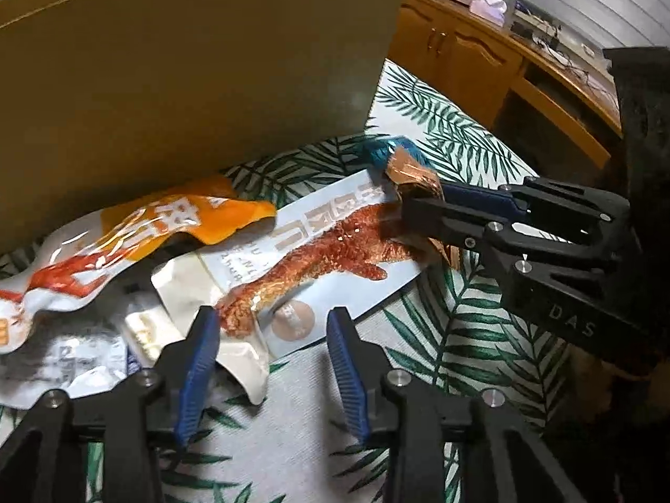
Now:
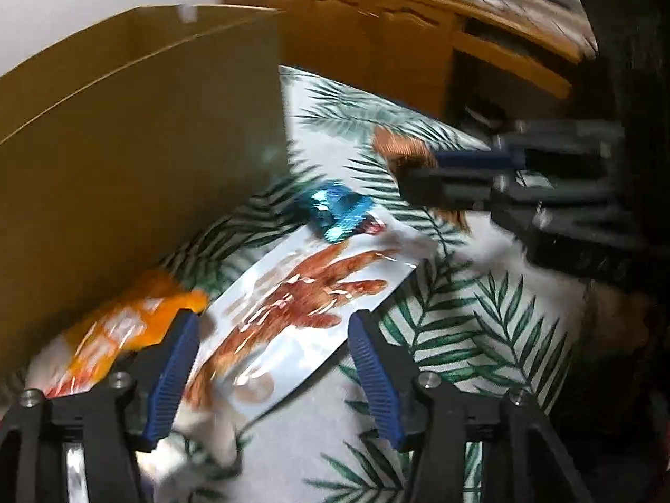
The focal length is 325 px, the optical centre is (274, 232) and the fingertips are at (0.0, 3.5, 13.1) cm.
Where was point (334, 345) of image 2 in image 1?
[380, 296]
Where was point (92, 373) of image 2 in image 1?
[128, 252]
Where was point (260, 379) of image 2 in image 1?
[301, 315]
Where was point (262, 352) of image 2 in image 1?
[308, 288]
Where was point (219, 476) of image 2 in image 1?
[243, 403]
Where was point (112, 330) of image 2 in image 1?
[161, 217]
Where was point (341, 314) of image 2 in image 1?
[388, 271]
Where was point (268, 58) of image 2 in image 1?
[385, 13]
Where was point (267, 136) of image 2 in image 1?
[361, 83]
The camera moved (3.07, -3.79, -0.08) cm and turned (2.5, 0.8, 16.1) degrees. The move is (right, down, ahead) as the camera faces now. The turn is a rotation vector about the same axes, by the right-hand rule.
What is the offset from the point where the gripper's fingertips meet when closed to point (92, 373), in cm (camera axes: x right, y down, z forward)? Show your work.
Match in image 1: (128, 252)
Lens distortion: too large to triangulate
Depth by eye ≈ 13.1 cm
Right of the camera ≈ -9.1 cm
Down from the camera ≈ 7.0 cm
From the fingertips = (right, down, depth) − fingertips = (-9.1, 7.0, 13.1) − (0.0, 3.5, 13.1) = (-9.1, 3.5, 0.0) cm
Between the fingers? no
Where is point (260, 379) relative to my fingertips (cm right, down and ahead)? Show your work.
Match in image 1: (301, 315)
Lens distortion: too large to triangulate
Depth by eye ≈ 14.0 cm
Right of the camera ≈ -0.7 cm
Down from the camera ≈ 6.8 cm
From the fingertips = (right, down, depth) − fingertips = (-0.7, 6.8, 14.0) − (0.0, 3.5, 13.1) = (-0.7, 3.3, 0.9) cm
Between the fingers? no
